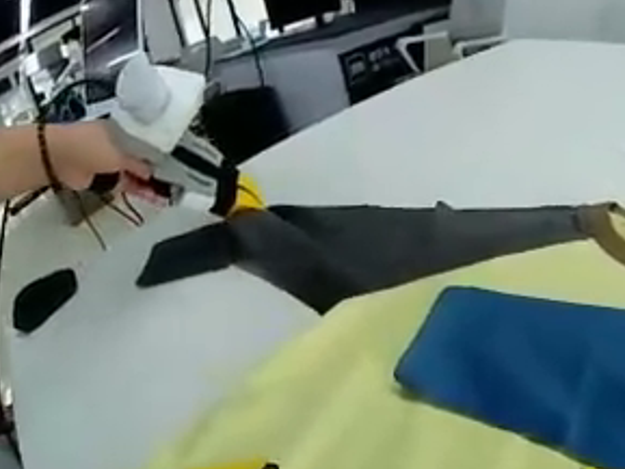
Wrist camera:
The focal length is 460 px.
Q: Tell me the distance from the viewpoint to the point at (459,279). Roughly is fine.
A: 28cm
Q: Which object lies further away from the lens, the point at (271,359) or the point at (230,295)?
A: the point at (230,295)
Q: Let me know the depth of the point at (316,454). Roughly is fine.
A: 21cm
Q: Which one is closer to the lens, the point at (567,180) or the point at (414,68), in this image?
A: the point at (567,180)
